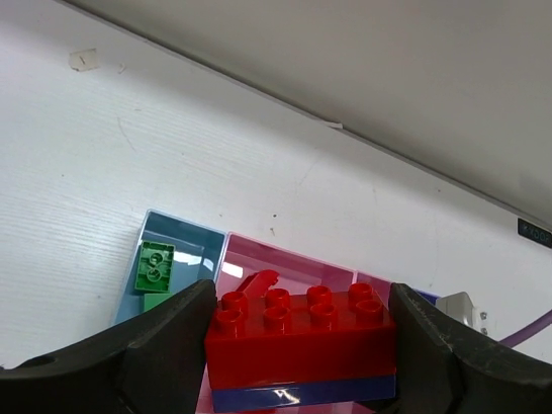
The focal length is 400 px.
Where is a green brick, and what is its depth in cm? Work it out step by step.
Position in the image: (156, 255)
Edge pixels: (151, 292), (158, 243)
Apparent size = √((158 - 151)² + (292 - 243)²) = 49 px
Actual size ≈ 4.9 cm
Depth = focal length · actual size / apparent size = 400 · 4.9 / 49 = 40.0 cm
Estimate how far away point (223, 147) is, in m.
0.469
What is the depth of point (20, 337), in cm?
34.4
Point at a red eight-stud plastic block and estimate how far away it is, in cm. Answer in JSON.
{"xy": [322, 334], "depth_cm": 13.0}
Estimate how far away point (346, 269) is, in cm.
44.0
